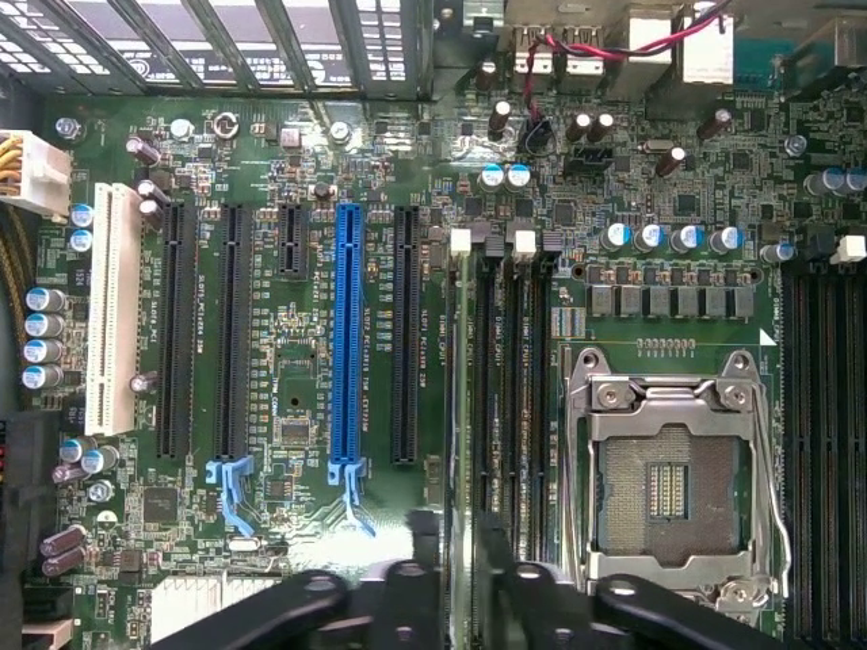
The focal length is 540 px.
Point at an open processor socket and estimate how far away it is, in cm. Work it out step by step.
Pixel: (672, 473)
Endpoints: (562, 484), (774, 487)
Size in the image = √((774 − 562)² + (487 − 484)²) = 212 px
True size ≈ 7.7 cm
Distance = focal length × true size ÷ size in the image = 540 × 7.7 ÷ 212 = 19.6 cm
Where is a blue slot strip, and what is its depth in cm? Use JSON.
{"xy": [347, 345], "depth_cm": 19.0}
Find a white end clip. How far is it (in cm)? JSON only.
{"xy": [462, 241], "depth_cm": 17.9}
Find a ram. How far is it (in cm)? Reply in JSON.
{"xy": [462, 367], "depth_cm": 19.3}
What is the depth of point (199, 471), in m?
0.193
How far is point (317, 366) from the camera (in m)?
0.195
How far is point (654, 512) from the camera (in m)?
0.192
